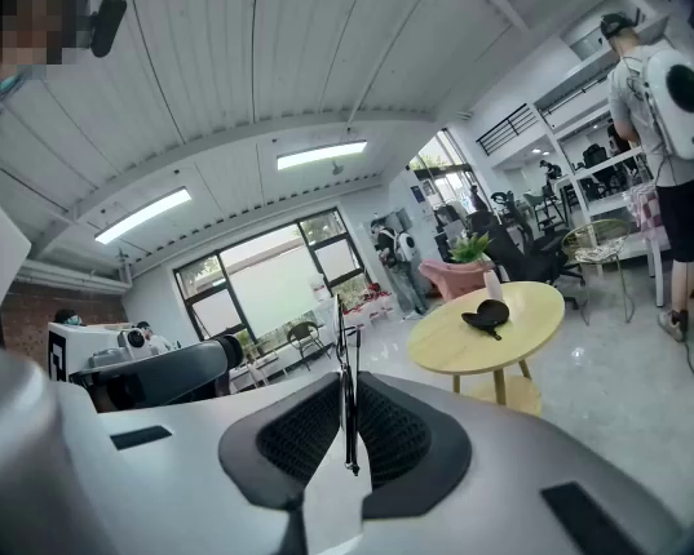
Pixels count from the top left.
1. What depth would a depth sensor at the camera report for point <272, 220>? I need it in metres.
3.50
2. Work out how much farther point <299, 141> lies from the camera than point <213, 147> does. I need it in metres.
0.70
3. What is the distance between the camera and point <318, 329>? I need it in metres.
3.31
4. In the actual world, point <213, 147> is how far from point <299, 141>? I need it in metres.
1.08
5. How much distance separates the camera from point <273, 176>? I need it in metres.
2.61
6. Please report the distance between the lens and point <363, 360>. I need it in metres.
2.37
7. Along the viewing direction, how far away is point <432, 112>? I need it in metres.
2.42
